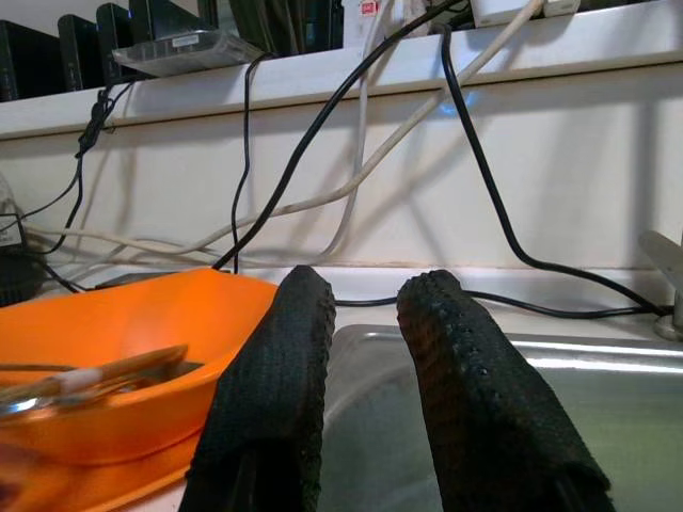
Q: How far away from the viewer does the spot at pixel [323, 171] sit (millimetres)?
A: 434
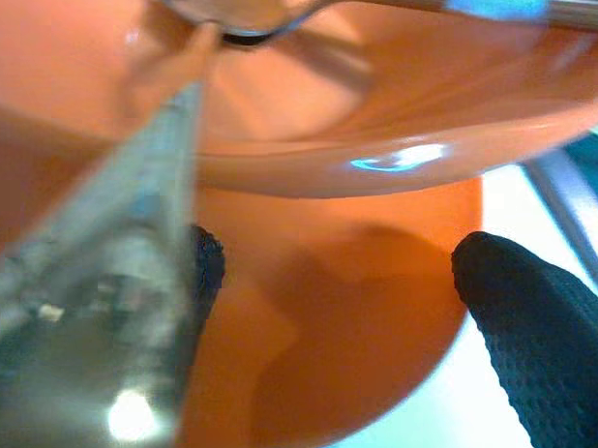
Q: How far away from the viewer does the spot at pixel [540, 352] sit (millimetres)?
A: 63
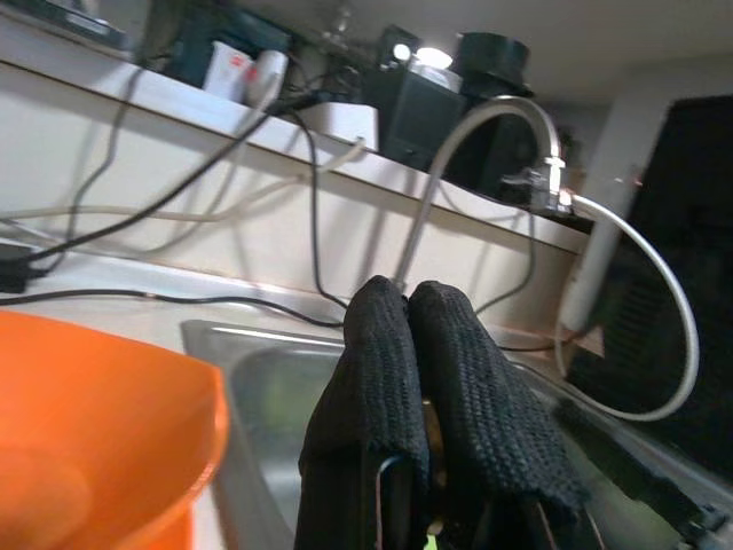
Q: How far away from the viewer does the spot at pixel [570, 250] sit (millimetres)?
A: 813
